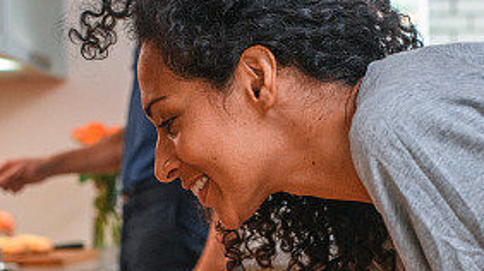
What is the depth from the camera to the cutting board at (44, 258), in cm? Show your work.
Edge pixels: (3, 260), (98, 257)
True size parallel to the image plane: about 24.1 cm
Size in the image = sqrt((98 - 3)^2 + (260 - 257)^2) = 95 px
Focal length: about 1120 px
Depth = focal length * true size / size in the image = 1120 * 24.1 / 95 = 284.1 cm
